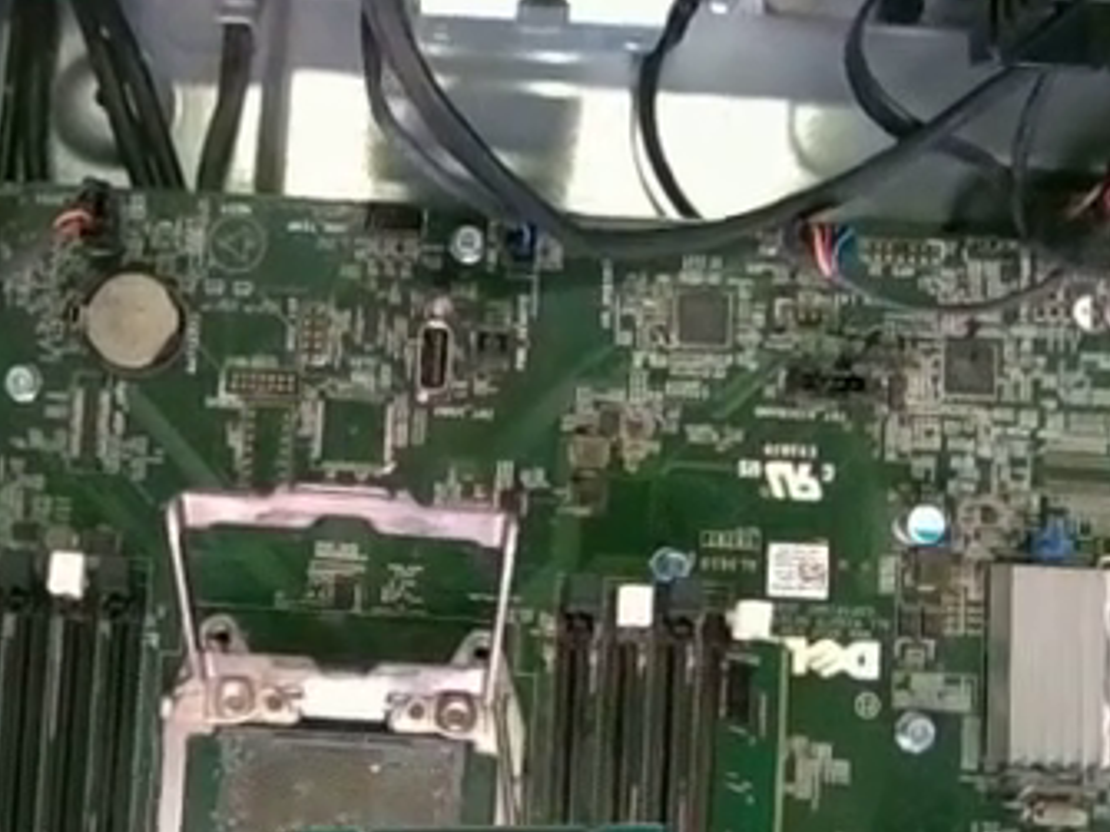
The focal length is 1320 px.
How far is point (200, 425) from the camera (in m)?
0.284
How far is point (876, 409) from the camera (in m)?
0.283
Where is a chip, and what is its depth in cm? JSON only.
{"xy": [707, 309], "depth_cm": 28.5}
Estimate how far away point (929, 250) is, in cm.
28.5
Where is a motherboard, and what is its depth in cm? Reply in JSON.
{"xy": [992, 508], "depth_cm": 28.1}
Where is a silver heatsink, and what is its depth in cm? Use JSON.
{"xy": [1105, 657], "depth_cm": 26.7}
